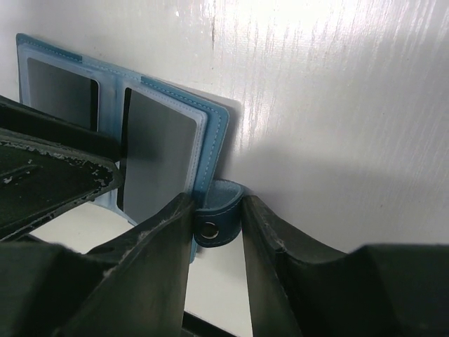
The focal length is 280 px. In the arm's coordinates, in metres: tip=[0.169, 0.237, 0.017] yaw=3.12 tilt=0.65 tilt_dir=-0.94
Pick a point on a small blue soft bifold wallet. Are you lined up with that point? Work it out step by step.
Small blue soft bifold wallet: pixel (169, 130)
Going straight down, the gripper lands at: (218, 200)
Offset right in the image ≈ -0.030 m
Offset up in the image ≈ 0.036 m
Image right, in the arm's axes = (cos(yaw), sin(yaw)) = (cos(3.12), sin(3.12)) = (-1.000, 0.022)
Image up, in the arm's axes = (-sin(yaw), cos(yaw)) = (-0.022, -1.000)
Move = offset right * image right + offset up * image up = -0.030 * (-1.000, 0.022) + 0.036 * (-0.022, -1.000) = (0.029, -0.037) m
Target = tip + move = (0.169, 0.237) + (0.029, -0.037) = (0.198, 0.200) m
Distance to move = sqrt(0.029^2 + (-0.037)^2) = 0.047 m
Lined up (within 0.02 m)? 0.047 >= 0.02, so no
